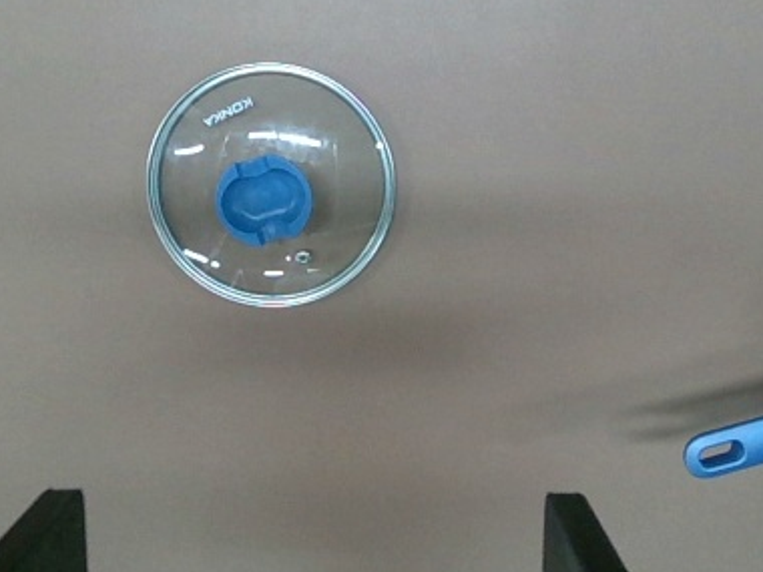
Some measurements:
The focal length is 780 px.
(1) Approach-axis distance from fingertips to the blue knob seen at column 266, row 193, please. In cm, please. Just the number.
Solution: 33.4
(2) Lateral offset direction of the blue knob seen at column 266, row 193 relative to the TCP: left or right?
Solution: left
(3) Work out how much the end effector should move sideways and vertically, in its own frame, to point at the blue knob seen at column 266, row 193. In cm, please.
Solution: 5.5 left; 4.6 up
